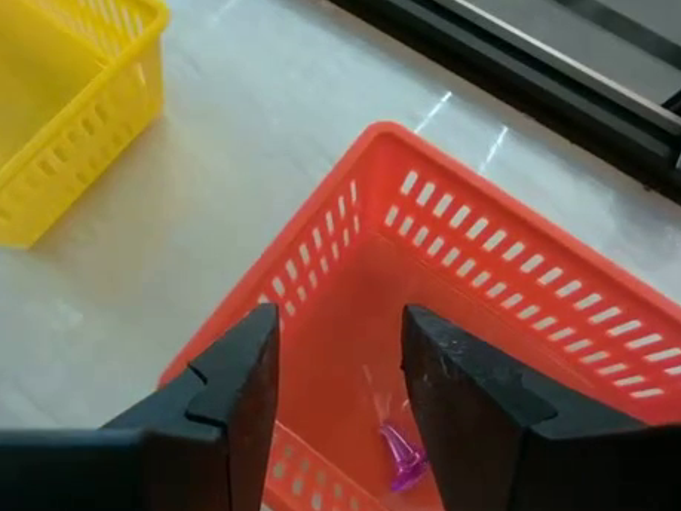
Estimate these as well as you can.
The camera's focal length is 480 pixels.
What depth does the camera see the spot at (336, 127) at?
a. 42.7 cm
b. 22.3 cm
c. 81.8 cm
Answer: b. 22.3 cm
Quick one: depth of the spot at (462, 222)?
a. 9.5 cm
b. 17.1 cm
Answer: b. 17.1 cm
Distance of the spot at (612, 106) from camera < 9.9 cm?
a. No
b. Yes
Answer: a. No
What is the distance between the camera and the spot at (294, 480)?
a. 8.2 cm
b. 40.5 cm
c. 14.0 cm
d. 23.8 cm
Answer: c. 14.0 cm
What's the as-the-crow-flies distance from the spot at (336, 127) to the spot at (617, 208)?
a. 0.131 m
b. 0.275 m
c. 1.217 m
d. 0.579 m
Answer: a. 0.131 m
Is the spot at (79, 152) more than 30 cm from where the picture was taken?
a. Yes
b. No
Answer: b. No
